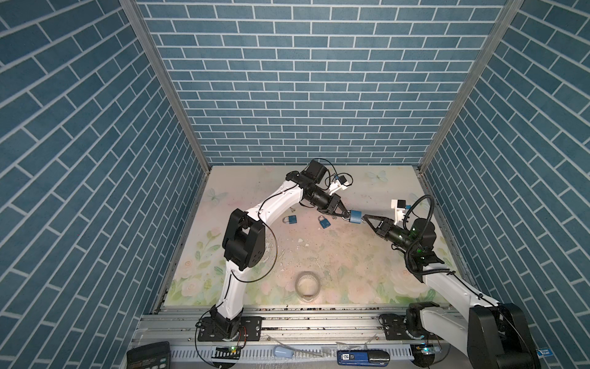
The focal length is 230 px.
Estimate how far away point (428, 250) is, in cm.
66.5
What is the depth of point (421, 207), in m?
1.081
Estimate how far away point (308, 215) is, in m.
1.042
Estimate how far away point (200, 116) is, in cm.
103.1
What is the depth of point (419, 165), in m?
1.267
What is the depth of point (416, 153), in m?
1.208
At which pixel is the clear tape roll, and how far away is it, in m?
(308, 284), 0.848 m
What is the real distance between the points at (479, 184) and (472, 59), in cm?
47.3
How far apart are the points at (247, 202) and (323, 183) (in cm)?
46.4
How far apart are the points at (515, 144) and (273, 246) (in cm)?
92.0
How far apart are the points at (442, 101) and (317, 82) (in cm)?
55.3
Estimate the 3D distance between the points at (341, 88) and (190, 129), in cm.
70.9
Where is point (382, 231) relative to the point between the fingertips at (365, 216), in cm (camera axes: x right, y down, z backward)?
2.9, 3.7, 9.2
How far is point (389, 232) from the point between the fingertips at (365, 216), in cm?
10.5
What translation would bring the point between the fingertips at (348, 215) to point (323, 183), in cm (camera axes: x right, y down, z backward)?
-8.9, -11.5, 1.4
